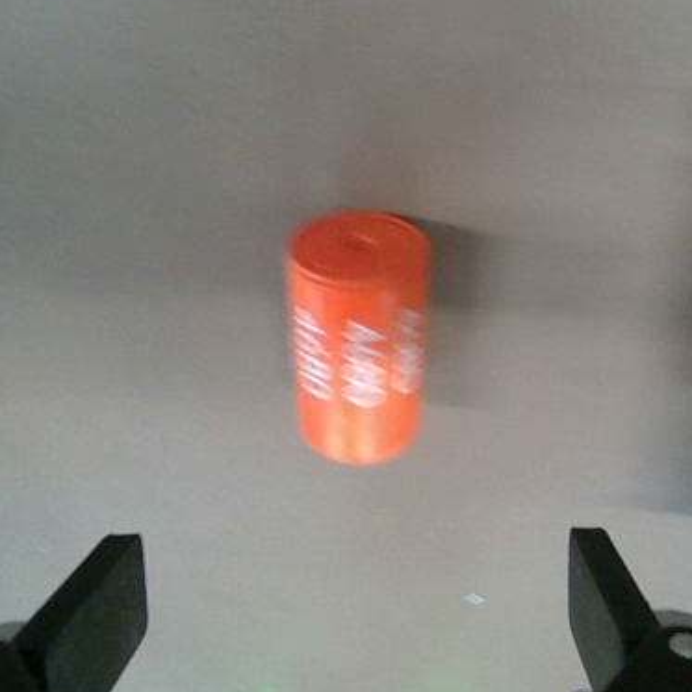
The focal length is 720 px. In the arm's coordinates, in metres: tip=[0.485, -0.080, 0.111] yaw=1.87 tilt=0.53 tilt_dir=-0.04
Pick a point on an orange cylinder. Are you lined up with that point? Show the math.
Orange cylinder: at (358, 334)
Spot straight below the gripper: (426, 305)
Error right in the picture ~ -0.019 m
Error up in the picture ~ 0.000 m
Picture right, in the arm's axes = (cos(yaw), sin(yaw)) = (cos(1.87), sin(1.87)) = (-0.295, 0.956)
Picture up, in the arm's axes = (-sin(yaw), cos(yaw)) = (-0.956, -0.295)
Move = error right * picture right + error up * picture up = -0.019 * (-0.295, 0.956) + 0.000 * (-0.956, -0.295) = (0.006, -0.018) m
Target = tip + move = (0.485, -0.080) + (0.006, -0.018) = (0.491, -0.098) m
Length of the move = sqrt(0.006**2 + (-0.018)**2) = 0.019 m
Lined up (within 0.02 m)? 0.019 < 0.02, so yes
